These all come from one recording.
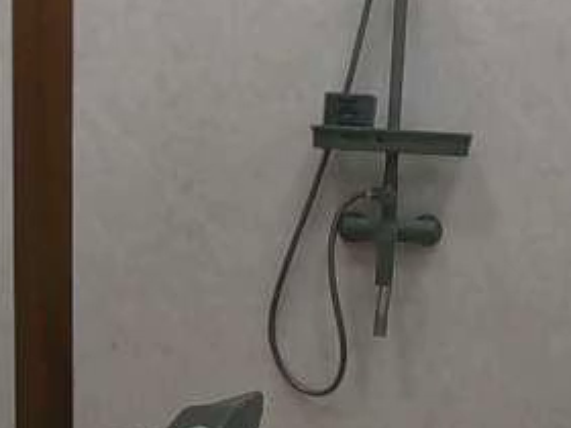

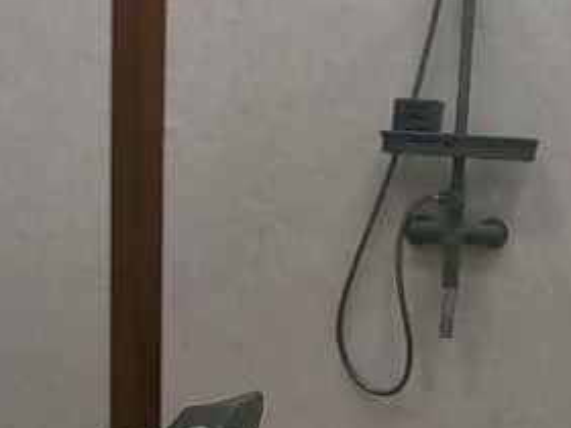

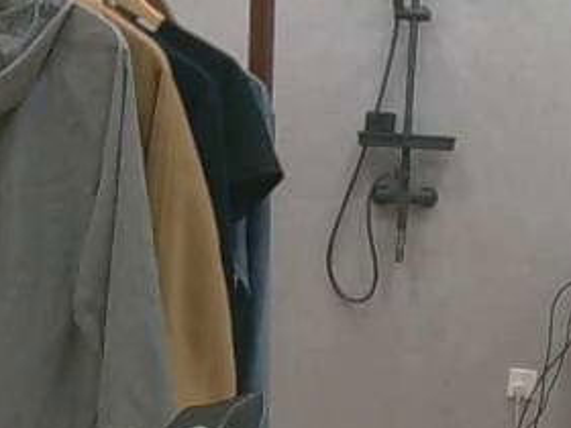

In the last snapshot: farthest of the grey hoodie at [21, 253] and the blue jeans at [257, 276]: the blue jeans
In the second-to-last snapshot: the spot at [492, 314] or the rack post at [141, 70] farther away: the spot at [492, 314]
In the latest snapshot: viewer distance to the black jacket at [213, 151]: 1.1 m
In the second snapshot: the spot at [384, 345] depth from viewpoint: 1.6 m
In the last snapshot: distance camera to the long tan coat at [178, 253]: 1.0 m
